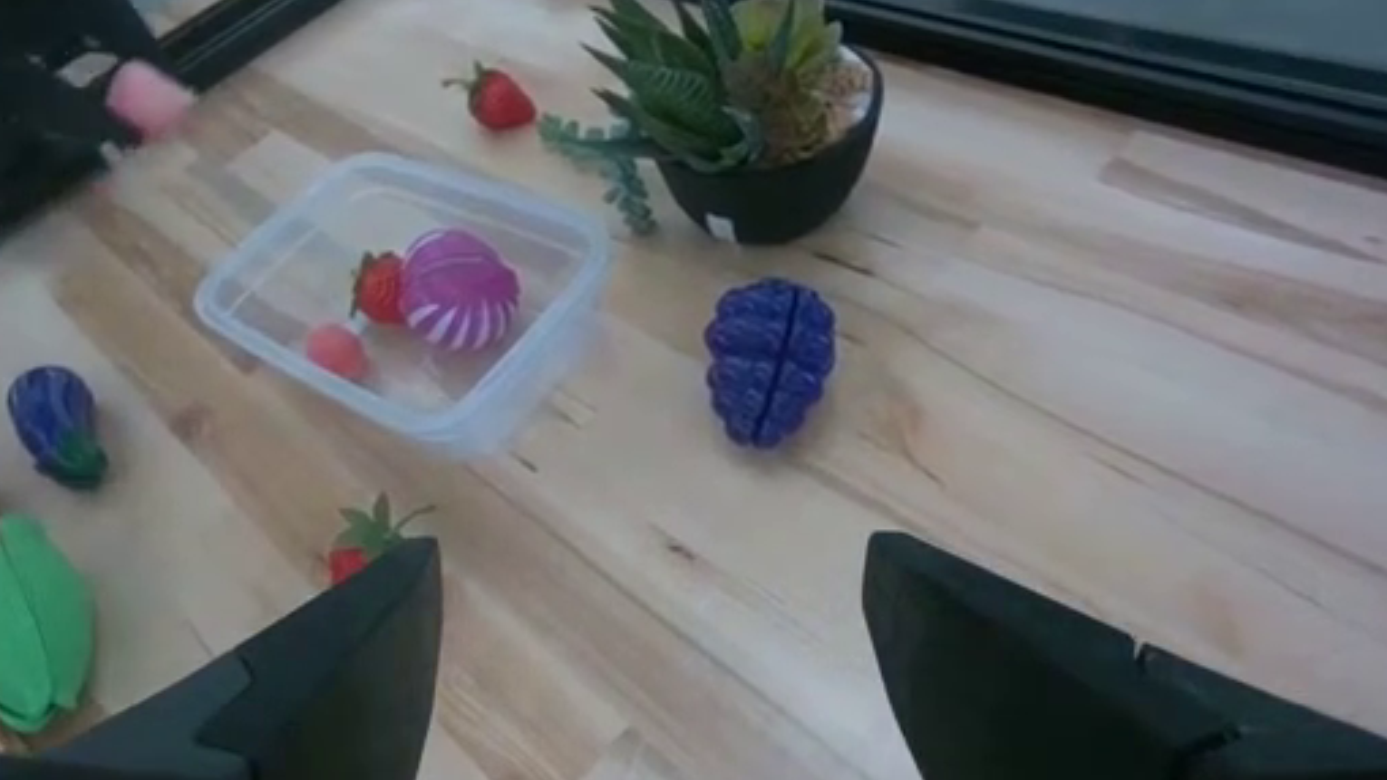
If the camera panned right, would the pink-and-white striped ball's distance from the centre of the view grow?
yes

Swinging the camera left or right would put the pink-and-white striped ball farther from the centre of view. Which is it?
right

